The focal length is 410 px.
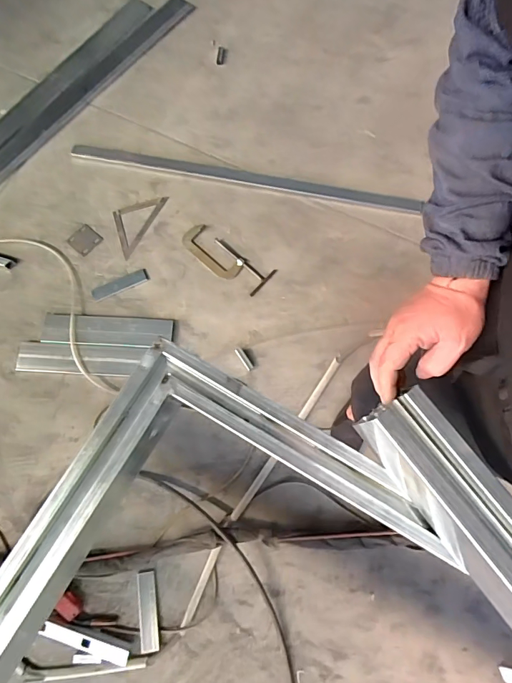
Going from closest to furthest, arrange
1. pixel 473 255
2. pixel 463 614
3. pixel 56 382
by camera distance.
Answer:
pixel 473 255 < pixel 463 614 < pixel 56 382

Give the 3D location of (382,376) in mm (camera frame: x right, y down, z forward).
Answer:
(137, 38, 442)

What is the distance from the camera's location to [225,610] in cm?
116.7

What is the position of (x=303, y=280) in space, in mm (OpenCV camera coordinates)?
(167, -214, 1424)

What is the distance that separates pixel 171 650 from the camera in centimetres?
113.3

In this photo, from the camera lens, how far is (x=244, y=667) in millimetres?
1124

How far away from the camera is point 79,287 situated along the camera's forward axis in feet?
4.744

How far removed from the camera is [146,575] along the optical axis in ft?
3.864

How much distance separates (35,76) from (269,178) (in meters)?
1.301

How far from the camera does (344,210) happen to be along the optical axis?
1.508 meters

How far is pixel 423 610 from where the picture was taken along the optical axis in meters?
1.151

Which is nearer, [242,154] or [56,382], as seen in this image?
[56,382]

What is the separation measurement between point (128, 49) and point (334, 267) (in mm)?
1425

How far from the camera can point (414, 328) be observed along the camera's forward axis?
0.422m

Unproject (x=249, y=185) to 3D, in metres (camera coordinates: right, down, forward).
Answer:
(-0.023, -0.587, 1.529)

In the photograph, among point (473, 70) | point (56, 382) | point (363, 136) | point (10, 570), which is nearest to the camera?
point (473, 70)

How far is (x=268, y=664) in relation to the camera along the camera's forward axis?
112.6 cm

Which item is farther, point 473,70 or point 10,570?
point 10,570

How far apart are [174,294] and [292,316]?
1.363ft

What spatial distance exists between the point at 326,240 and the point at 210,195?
0.464m

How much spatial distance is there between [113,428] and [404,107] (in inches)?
65.43

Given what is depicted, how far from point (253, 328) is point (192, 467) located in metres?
0.491

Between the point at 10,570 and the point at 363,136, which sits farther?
the point at 363,136
